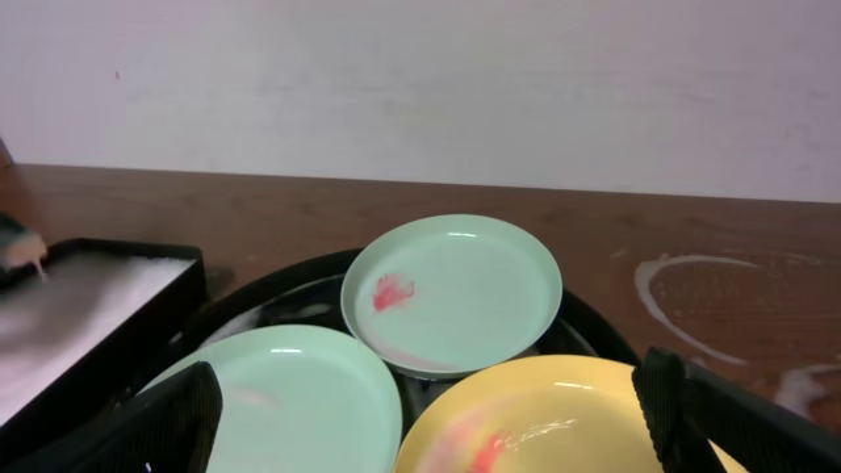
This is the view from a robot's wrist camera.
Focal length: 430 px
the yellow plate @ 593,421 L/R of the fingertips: right
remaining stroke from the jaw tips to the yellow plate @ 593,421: 117 mm
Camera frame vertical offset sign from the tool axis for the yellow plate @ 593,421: down
